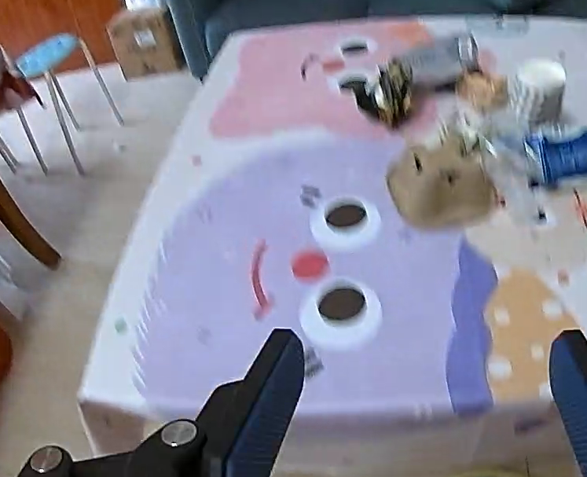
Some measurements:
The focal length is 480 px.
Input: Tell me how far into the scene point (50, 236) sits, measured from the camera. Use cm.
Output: approximately 155.2 cm
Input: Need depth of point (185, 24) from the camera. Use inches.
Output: approximately 63.0 in
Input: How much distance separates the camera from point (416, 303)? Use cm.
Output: approximately 37.4 cm
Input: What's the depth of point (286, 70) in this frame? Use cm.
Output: approximately 67.0 cm
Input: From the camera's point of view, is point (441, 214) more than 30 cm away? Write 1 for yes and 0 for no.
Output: 1
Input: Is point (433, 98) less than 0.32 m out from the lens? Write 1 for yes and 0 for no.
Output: 0
